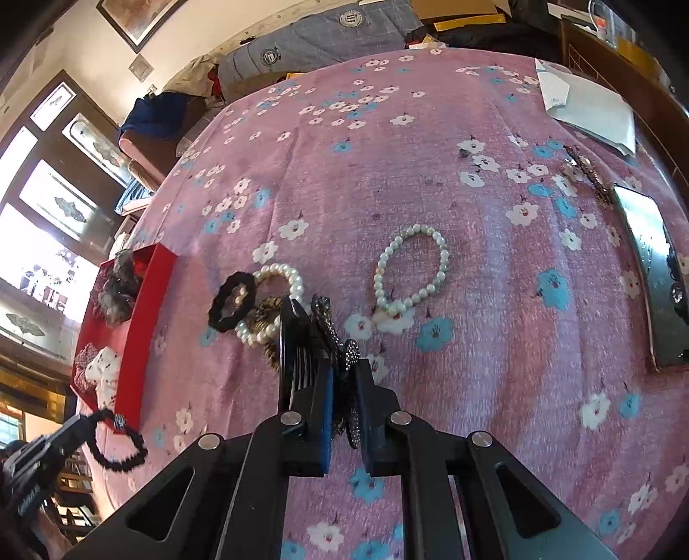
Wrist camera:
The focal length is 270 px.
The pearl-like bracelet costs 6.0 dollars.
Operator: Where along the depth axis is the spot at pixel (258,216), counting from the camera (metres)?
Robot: 0.257 meters
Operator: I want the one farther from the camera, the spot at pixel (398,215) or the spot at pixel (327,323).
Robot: the spot at pixel (398,215)
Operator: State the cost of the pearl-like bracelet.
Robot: 6.0 dollars
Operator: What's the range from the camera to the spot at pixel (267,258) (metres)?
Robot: 0.226 meters
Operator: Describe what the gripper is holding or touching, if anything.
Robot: The gripper appears to be holding a dark, sparkly hair accessory between its jaws.
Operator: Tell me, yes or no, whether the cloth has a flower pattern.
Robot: Yes, the cloth has a flower pattern.
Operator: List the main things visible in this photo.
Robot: Beaded bracelets, dark hair ties, phone, red box, floral cloth, gripper
